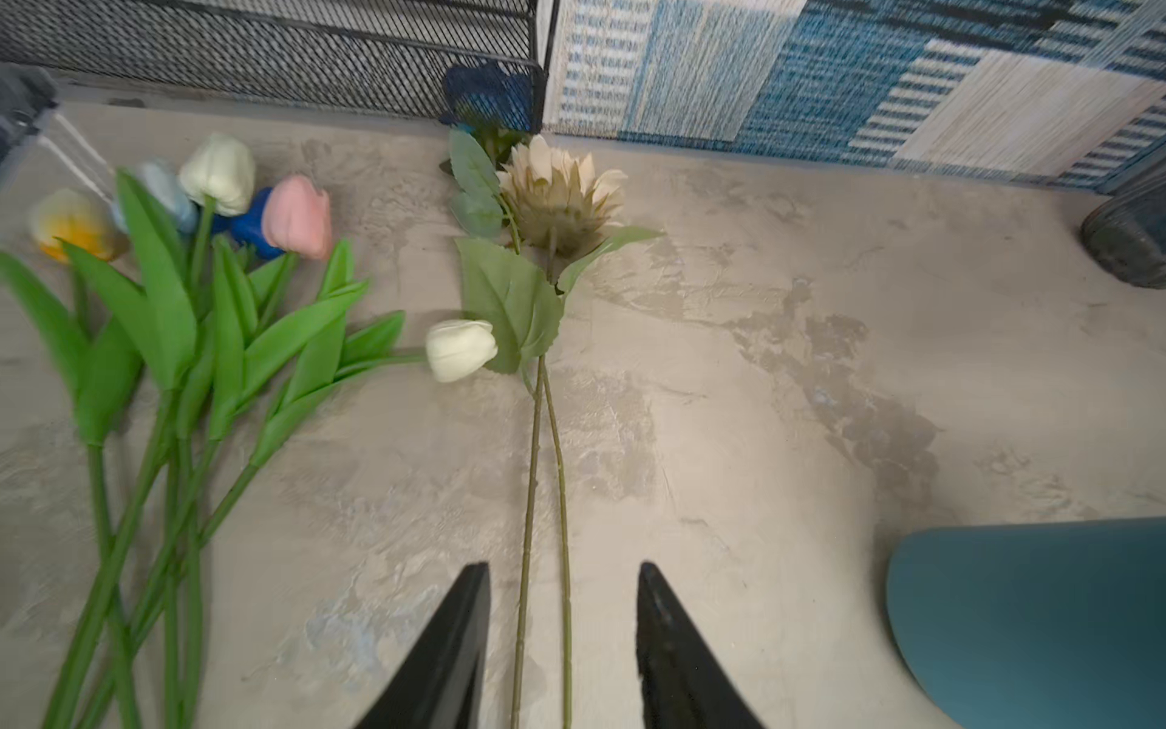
Is the blue vase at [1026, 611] more or less of a hazard to an arm working on the left side of the view than to one on the right?
=> Less
If the blue vase were slid straight up to the top edge of the photo, would it still be in the left half?
=> No
